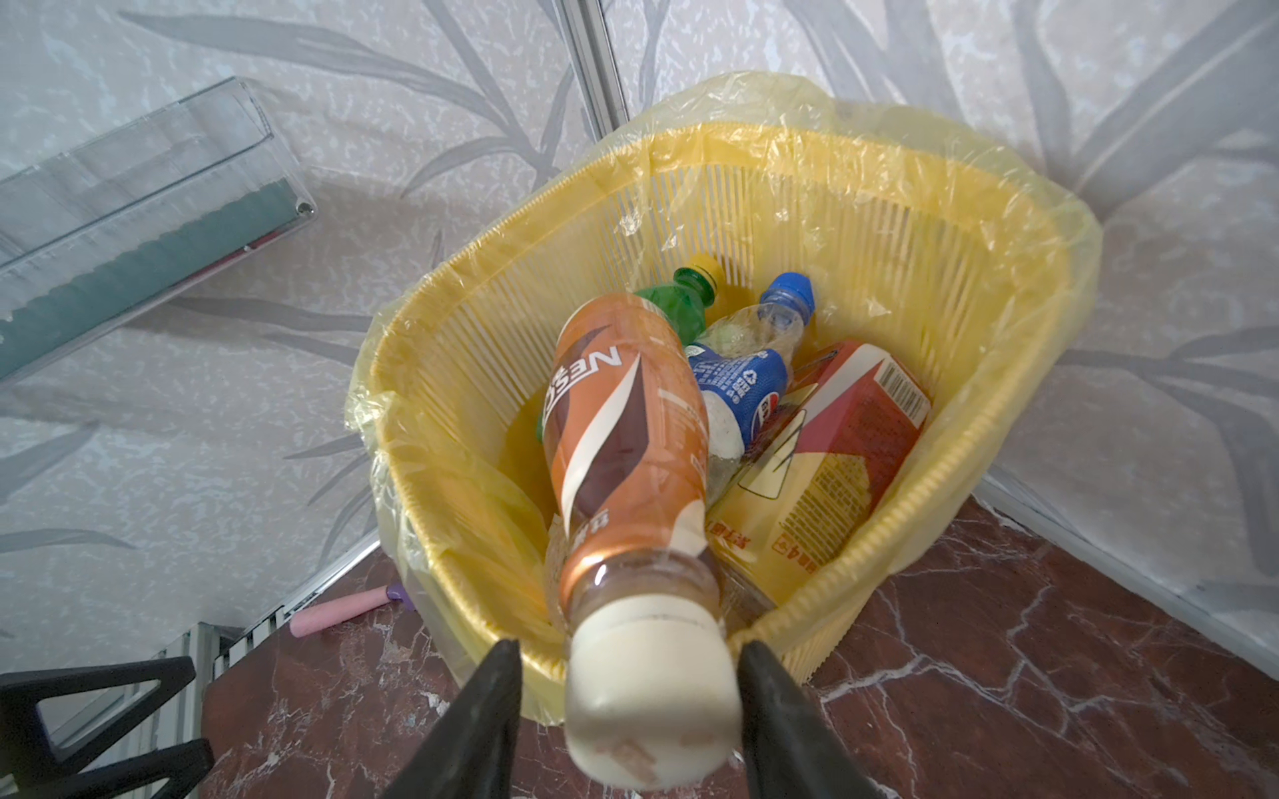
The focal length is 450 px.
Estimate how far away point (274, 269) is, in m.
0.432
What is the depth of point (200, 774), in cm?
20.9
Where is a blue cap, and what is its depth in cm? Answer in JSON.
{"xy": [788, 289], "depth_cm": 26.9}
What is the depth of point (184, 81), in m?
0.344
